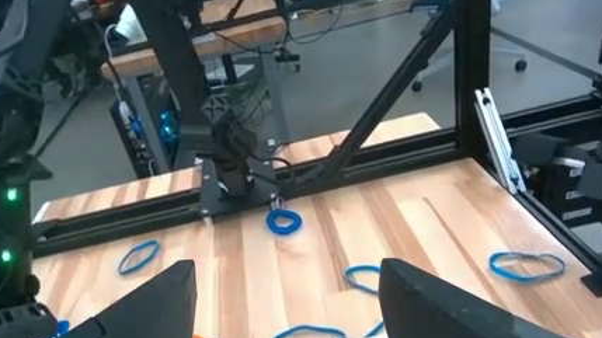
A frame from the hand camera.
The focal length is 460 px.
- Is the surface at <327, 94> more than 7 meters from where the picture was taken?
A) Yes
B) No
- B
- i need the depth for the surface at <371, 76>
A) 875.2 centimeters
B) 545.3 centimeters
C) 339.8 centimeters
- C
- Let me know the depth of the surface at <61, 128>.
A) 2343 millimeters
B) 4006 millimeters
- B
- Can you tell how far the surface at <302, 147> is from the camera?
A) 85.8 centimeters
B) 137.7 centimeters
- A
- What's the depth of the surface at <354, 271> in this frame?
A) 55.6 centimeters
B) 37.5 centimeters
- A
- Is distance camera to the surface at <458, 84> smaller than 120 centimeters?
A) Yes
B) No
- A
